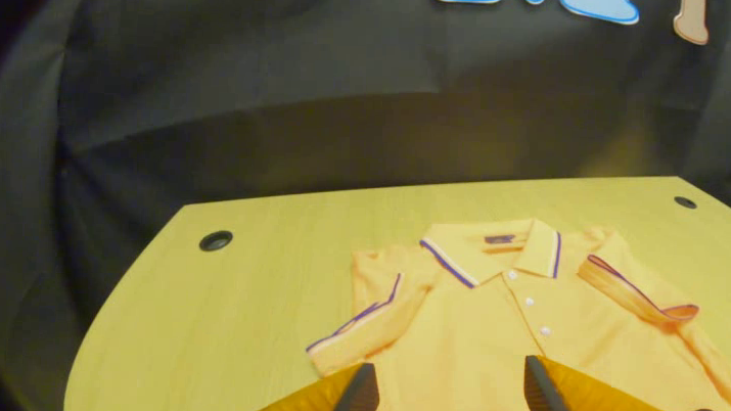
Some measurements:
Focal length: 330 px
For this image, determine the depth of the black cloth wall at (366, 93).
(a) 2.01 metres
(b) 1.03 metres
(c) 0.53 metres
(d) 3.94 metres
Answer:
(c)
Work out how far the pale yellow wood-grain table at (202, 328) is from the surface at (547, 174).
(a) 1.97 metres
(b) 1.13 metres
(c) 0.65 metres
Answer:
(c)
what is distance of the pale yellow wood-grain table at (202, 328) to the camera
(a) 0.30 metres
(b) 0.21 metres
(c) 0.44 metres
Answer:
(a)
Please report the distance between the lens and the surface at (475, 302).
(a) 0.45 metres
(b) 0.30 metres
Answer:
(b)
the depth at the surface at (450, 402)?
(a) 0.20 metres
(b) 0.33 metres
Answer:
(a)
